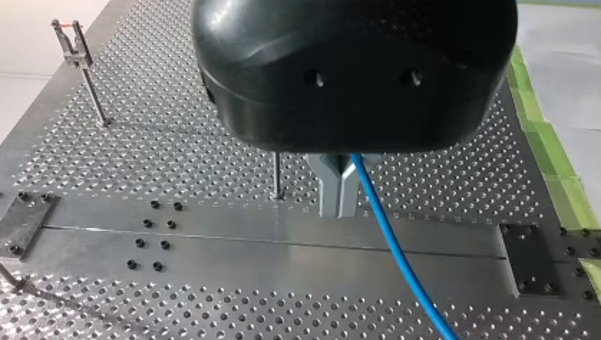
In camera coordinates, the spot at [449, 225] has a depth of 56.2 cm.
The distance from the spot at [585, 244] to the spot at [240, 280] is 43.9 cm.
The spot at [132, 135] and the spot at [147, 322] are 30.8 cm apart.
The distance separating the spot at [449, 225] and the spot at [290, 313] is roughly 23.6 cm.
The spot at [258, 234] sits 55.0 cm from the camera.
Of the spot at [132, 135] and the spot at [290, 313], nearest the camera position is the spot at [290, 313].
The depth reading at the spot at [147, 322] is 46.6 cm.
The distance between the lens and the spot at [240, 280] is 50.6 cm.
